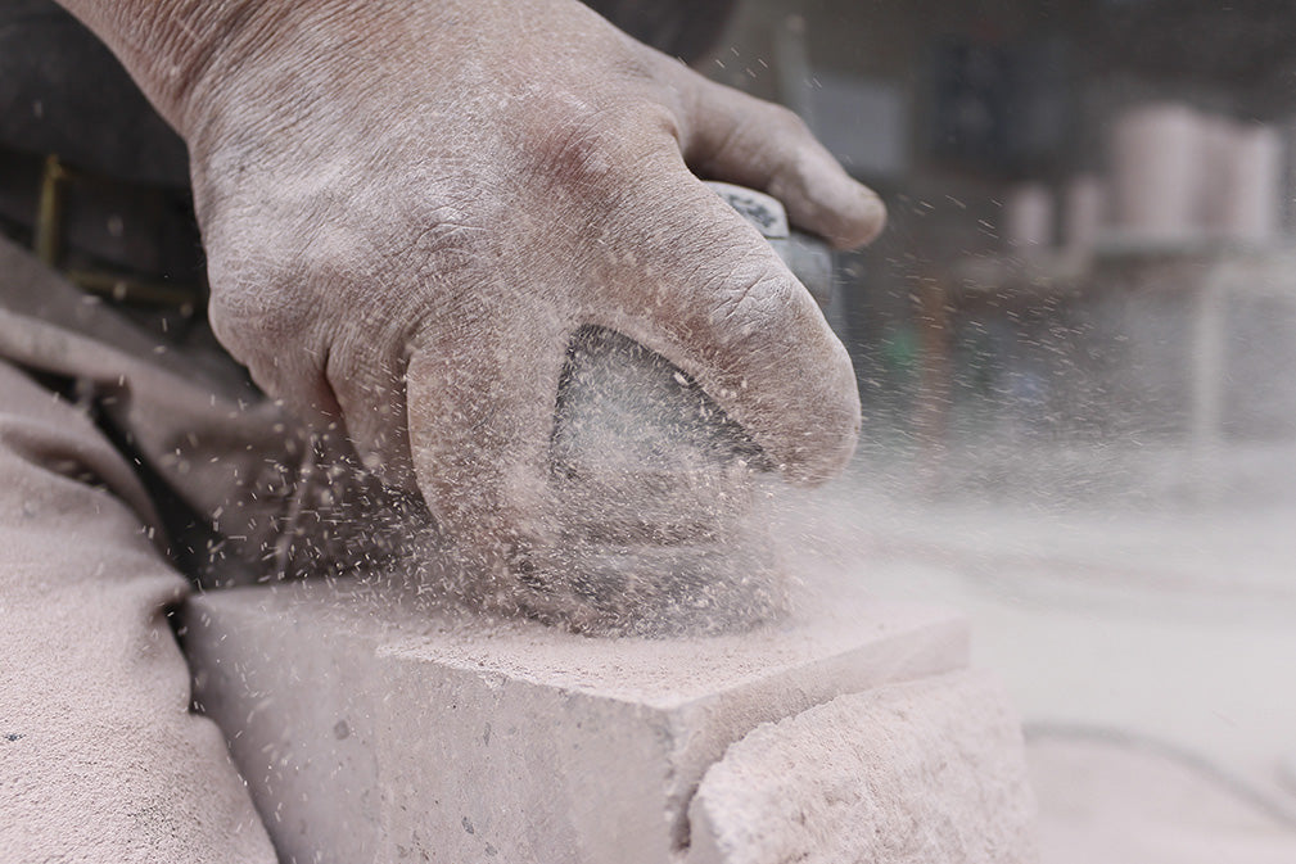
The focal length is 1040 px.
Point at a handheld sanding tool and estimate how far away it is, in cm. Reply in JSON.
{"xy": [663, 482], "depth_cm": 20.1}
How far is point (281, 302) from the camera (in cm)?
20.6
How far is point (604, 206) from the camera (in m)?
0.202
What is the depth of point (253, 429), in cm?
27.8
